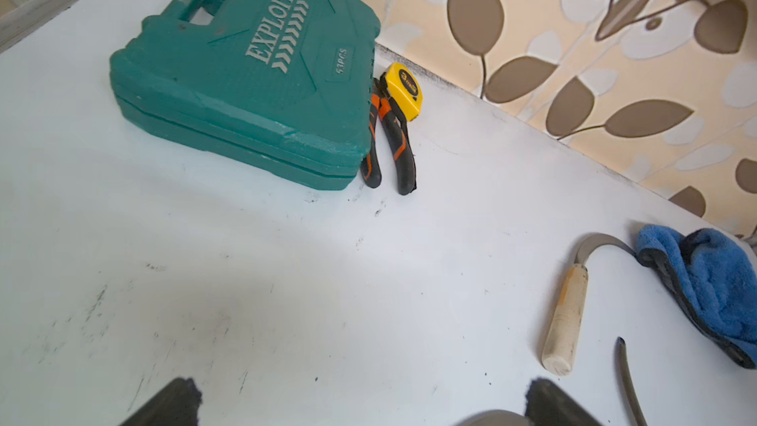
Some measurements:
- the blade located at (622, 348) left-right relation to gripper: right
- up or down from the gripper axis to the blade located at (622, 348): down
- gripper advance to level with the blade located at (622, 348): 19cm
